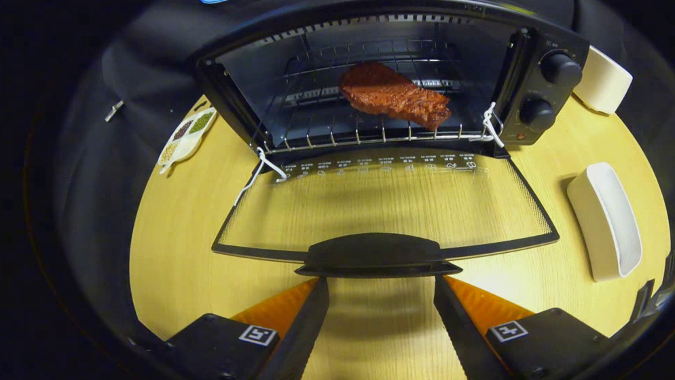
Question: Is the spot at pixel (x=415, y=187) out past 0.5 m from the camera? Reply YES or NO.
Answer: NO.

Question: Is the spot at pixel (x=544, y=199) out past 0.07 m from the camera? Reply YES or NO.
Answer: YES.

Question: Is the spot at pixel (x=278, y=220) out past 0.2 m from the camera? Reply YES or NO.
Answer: YES.

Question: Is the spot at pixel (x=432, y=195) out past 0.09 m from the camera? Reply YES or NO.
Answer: YES.

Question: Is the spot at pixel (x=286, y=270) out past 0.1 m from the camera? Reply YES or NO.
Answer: YES.

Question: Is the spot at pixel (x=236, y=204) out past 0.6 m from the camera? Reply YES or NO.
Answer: NO.

